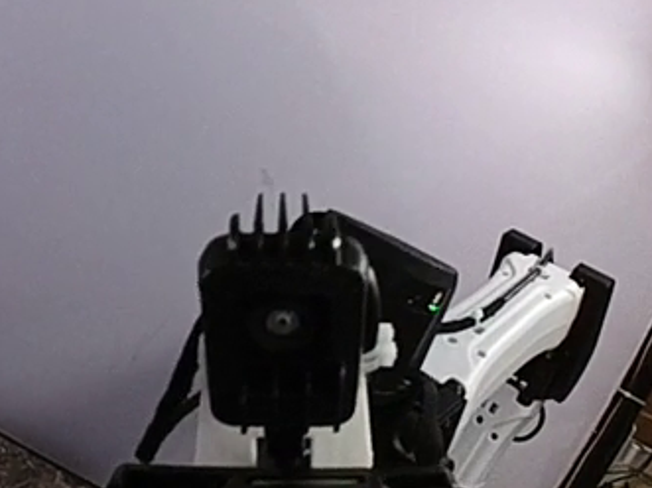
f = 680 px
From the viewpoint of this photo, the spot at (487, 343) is 38.6cm away.
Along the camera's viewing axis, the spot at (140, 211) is 73.7cm out.
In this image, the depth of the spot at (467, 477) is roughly 51.8cm.
